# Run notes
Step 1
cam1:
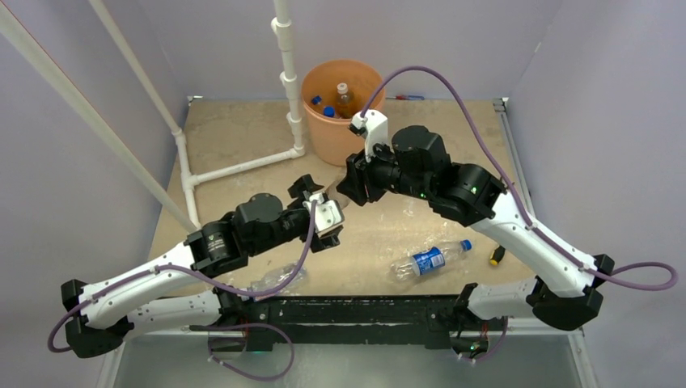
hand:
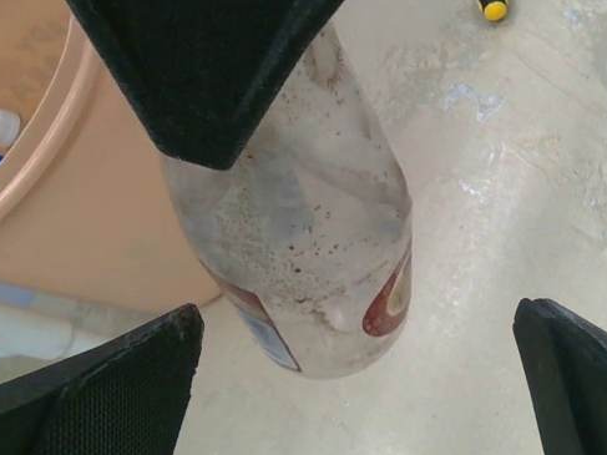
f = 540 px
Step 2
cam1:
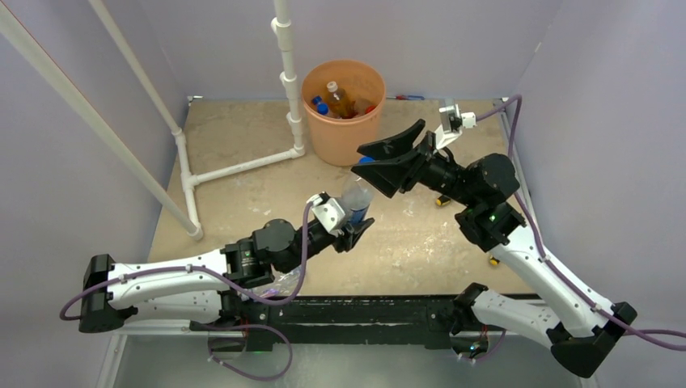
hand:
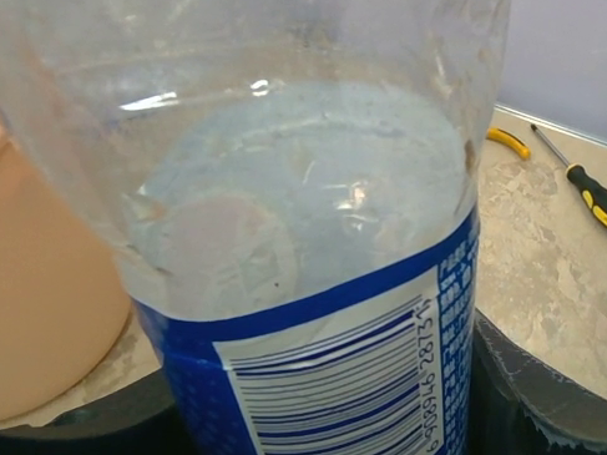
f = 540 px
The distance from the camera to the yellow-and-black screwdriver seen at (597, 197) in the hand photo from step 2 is 51.8 cm.
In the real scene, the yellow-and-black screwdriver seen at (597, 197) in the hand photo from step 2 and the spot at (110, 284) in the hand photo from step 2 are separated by 48.1 cm, point to point.
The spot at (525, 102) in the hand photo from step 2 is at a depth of 70.7 cm.
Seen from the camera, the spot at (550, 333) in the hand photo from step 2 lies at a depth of 45.0 cm.
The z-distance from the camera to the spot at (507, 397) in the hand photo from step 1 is 36.8 cm.
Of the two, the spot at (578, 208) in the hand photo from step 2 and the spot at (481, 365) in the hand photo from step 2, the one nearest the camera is the spot at (481, 365) in the hand photo from step 2.
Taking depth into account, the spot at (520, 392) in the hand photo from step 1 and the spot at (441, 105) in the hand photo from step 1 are 26.5 cm apart.
